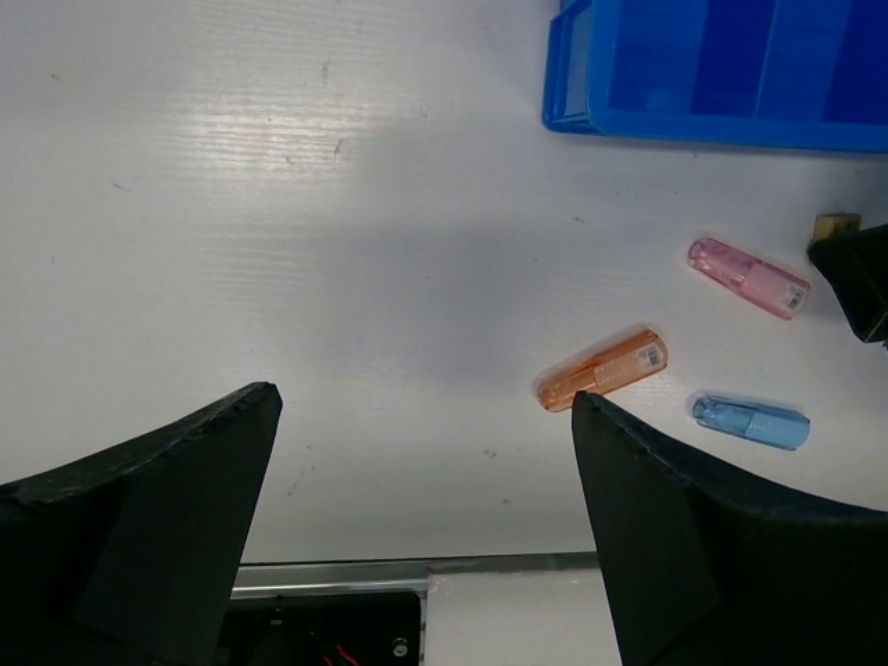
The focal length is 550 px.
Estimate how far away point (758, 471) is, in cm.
39.5
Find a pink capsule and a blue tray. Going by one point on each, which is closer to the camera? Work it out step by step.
Pink capsule: at (766, 285), depth ≈ 33.6 cm
Blue tray: at (754, 72), depth ≈ 25.8 cm
Comparison: 25.8 < 33.6
Answer: blue tray
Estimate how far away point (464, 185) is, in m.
0.306
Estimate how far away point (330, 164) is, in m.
0.294
